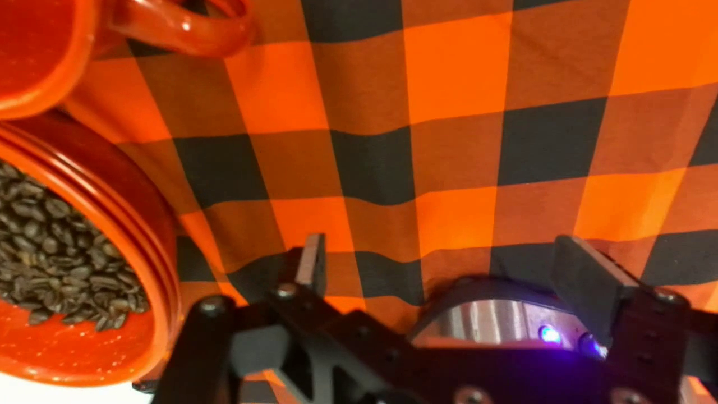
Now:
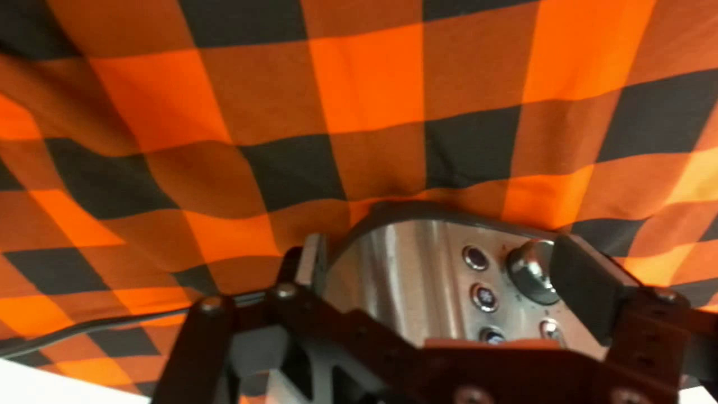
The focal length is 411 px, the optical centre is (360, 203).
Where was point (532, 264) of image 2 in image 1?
hidden
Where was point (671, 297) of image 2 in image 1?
on the gripper
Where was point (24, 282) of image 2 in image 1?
hidden
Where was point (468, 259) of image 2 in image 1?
hidden
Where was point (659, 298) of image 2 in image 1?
on the gripper
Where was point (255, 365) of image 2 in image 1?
on the gripper
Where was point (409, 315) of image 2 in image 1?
out of view
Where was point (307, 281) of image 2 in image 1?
on the gripper
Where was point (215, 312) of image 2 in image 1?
on the gripper
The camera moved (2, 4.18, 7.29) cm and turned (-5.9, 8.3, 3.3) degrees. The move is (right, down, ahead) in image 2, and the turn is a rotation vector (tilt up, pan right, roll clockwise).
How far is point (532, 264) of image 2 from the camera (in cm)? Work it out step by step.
Same point in image 1: hidden, so can't triangulate
Depth ≈ 17.1 cm
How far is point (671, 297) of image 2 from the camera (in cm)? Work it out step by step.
Same point in image 1: it moves with the camera, so can't triangulate
Depth ≈ 11.4 cm
